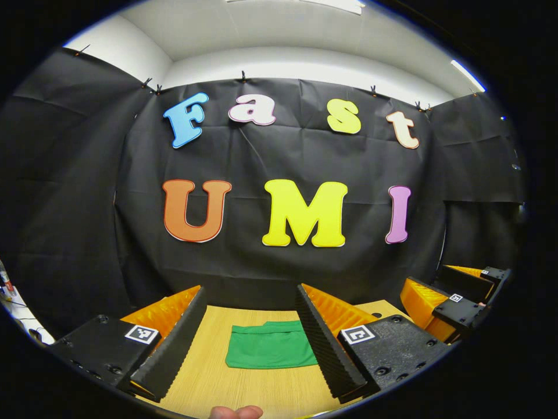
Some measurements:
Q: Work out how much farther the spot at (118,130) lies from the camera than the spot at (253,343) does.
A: Roughly 12.7 centimetres farther from the camera.
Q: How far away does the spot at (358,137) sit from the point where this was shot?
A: The depth is 76.9 centimetres.
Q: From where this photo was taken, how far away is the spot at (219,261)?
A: Roughly 69.3 centimetres from the viewpoint.
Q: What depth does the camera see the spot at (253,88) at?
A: About 75.9 centimetres from the camera.
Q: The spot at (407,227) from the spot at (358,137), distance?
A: Somewhere around 52.0 centimetres.
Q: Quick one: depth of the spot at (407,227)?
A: 69.0 centimetres from the camera.
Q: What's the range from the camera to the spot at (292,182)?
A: That's 74.3 centimetres.
